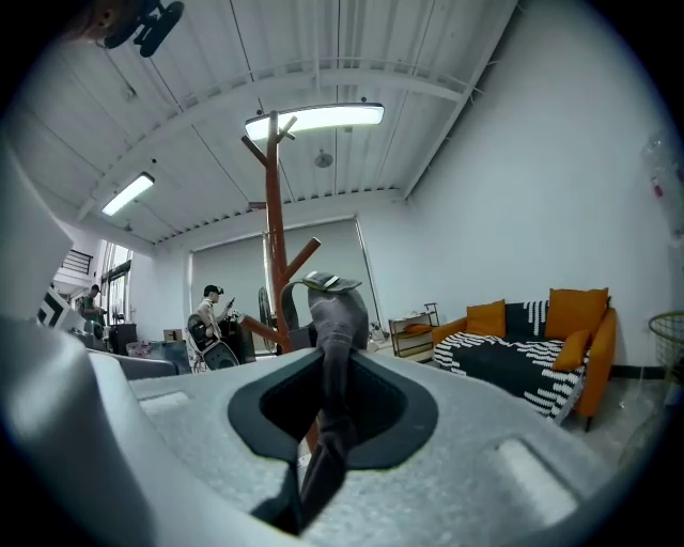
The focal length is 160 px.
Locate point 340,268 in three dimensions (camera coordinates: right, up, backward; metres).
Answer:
(0.005, 0.049, -2.687)

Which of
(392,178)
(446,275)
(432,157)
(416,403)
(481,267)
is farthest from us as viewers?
(392,178)

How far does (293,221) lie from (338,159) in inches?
48.91

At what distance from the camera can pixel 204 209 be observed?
2.145m

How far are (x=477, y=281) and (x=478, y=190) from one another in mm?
1046

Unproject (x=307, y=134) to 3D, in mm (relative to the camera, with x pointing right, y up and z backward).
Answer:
(-362, 1524, -1447)

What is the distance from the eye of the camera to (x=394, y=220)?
2656 mm

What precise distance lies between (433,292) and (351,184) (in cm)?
222.2

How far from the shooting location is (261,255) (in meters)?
2.687

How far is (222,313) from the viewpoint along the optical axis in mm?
2013

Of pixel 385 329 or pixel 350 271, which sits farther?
pixel 350 271

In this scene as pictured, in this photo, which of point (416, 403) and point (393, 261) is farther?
point (393, 261)

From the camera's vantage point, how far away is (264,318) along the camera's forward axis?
1.687 metres

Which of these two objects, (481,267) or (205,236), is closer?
(481,267)

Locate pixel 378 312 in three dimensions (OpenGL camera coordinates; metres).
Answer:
(0.617, -0.651, -2.483)

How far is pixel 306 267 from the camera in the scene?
8.828 ft

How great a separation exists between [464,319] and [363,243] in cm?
183.9

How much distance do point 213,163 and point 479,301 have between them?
3.639 m

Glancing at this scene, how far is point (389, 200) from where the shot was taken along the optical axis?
2709 mm

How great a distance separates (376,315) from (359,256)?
102.1 cm

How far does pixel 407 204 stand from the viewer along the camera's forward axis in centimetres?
272.1

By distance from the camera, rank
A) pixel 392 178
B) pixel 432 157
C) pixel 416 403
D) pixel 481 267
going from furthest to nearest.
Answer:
pixel 392 178 > pixel 432 157 > pixel 481 267 > pixel 416 403

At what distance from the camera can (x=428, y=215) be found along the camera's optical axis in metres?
2.306
